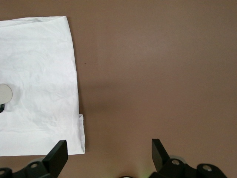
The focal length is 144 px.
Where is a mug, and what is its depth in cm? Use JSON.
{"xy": [4, 93], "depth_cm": 57.4}
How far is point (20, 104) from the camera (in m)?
0.62
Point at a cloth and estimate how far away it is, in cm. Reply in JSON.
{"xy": [36, 74], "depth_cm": 60.5}
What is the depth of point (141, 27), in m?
0.57
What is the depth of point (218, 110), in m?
0.62
